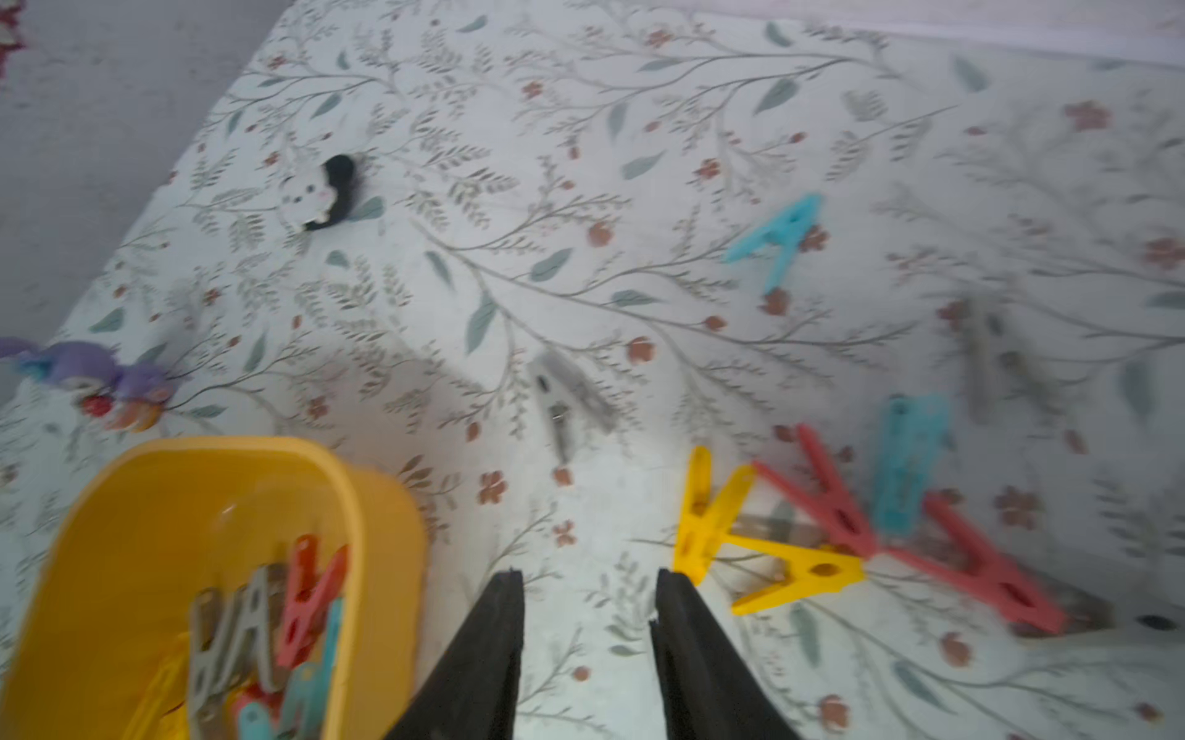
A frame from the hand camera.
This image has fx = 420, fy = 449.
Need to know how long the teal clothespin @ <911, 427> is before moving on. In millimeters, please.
61 millimeters
